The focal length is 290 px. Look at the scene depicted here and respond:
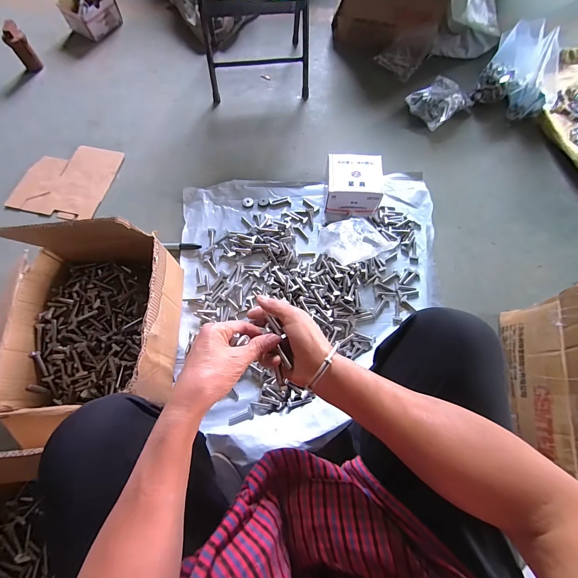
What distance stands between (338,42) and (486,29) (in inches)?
19.24

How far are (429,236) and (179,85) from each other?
98.8cm

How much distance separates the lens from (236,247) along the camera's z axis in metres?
0.784

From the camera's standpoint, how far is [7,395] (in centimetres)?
53.0

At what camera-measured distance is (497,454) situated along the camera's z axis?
24.4cm

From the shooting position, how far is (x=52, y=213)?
0.842 metres

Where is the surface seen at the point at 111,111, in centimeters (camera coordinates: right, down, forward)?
(-60.2, -60.2, 99.3)

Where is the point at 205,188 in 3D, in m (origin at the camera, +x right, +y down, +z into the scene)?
(-0.245, -0.293, 0.855)

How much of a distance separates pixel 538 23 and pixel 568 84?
0.317 metres

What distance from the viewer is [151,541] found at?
23.6cm

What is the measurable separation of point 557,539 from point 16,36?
1.698 meters

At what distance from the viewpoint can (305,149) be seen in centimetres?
92.1

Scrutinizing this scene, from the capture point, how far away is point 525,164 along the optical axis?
88.0 cm

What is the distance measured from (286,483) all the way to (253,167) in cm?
82.3

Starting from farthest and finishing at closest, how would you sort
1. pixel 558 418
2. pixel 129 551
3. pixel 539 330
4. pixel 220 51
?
pixel 220 51 > pixel 539 330 > pixel 558 418 > pixel 129 551

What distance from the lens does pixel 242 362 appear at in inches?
11.81

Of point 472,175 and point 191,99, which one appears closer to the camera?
point 472,175

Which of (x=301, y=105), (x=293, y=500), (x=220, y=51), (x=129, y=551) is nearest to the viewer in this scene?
(x=129, y=551)

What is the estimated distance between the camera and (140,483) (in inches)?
9.55

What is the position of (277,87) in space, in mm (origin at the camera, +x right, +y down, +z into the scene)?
(-40, -715, 1038)

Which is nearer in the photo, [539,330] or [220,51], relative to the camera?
[539,330]

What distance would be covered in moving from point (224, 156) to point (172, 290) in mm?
489

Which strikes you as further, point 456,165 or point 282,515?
point 456,165
